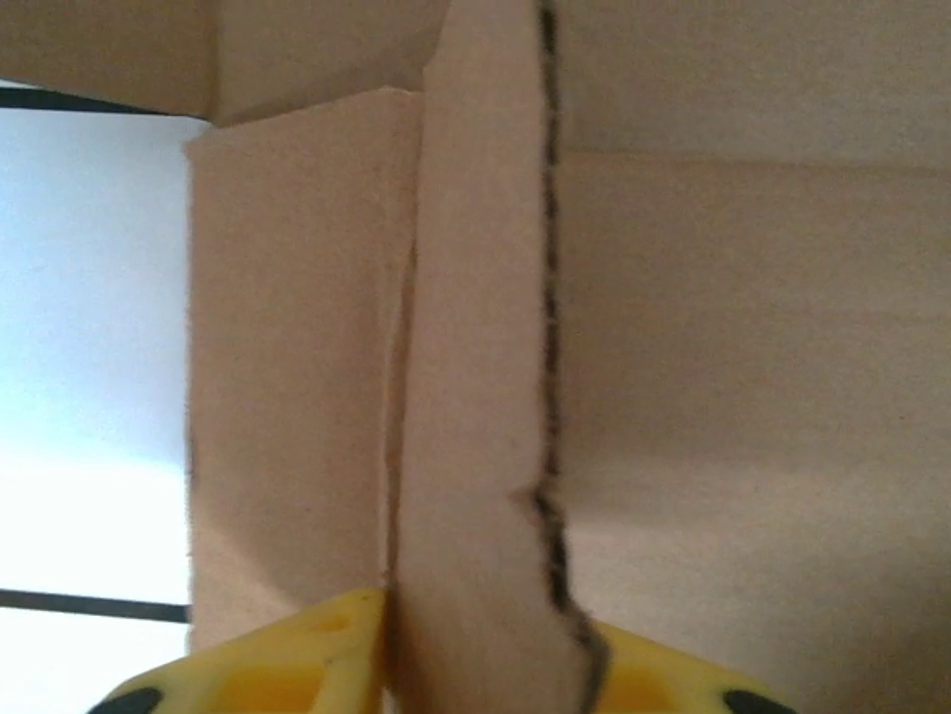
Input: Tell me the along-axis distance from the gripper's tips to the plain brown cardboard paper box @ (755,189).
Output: 0.051 metres
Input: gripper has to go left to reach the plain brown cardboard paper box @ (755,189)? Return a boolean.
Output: false
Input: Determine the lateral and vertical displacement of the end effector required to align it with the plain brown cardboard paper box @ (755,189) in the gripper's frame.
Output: 0.057 metres to the right / 0.054 metres up
